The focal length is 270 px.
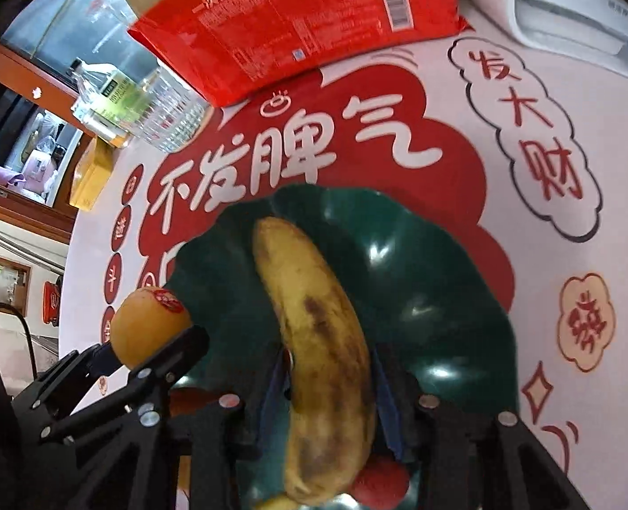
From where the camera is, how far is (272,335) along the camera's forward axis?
0.498ft

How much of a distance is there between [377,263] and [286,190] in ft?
0.221

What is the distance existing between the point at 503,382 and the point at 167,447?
0.430 ft

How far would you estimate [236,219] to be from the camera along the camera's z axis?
167 millimetres

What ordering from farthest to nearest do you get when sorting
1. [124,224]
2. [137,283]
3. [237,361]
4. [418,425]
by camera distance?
1. [124,224]
2. [137,283]
3. [237,361]
4. [418,425]

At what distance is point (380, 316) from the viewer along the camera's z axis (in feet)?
0.418

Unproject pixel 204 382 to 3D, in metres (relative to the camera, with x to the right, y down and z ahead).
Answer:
(-0.076, 0.085, 0.160)

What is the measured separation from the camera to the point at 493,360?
0.091 meters

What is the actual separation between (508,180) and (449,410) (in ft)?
0.455

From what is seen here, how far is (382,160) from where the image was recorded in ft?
0.548

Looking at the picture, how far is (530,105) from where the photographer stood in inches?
5.26

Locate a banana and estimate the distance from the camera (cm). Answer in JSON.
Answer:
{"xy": [322, 351], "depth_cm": 10.2}

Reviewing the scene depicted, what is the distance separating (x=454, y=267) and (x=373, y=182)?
81 mm

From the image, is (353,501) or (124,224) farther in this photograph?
(124,224)

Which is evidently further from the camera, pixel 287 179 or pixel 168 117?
pixel 168 117

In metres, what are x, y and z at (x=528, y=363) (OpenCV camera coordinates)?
(0.112, 0.054, 0.100)

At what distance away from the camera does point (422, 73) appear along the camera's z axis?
0.582ft

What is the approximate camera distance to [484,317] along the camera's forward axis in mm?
97
